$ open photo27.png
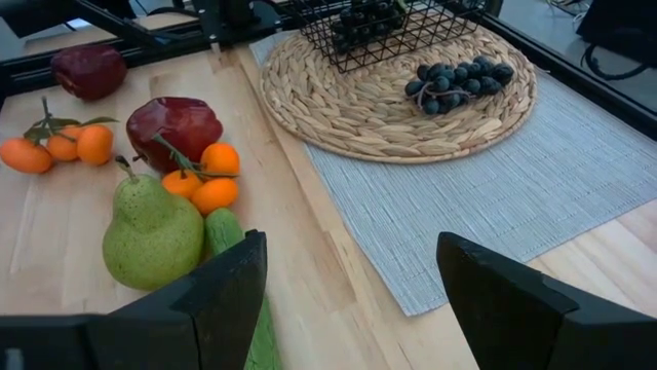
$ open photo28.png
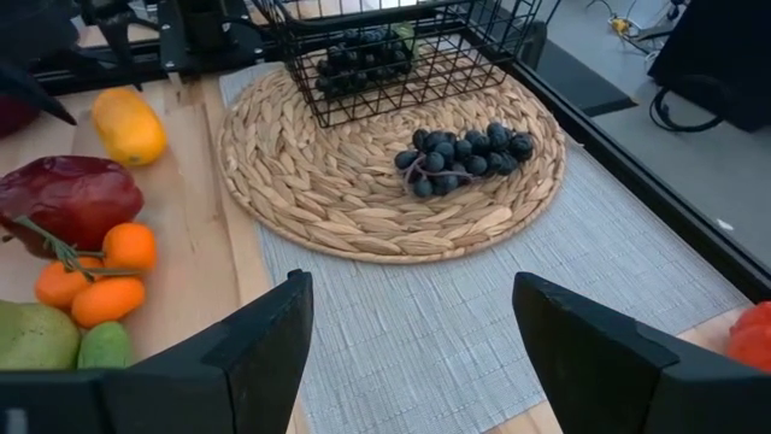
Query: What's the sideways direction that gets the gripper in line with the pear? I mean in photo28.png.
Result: left
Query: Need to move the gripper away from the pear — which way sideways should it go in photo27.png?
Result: right
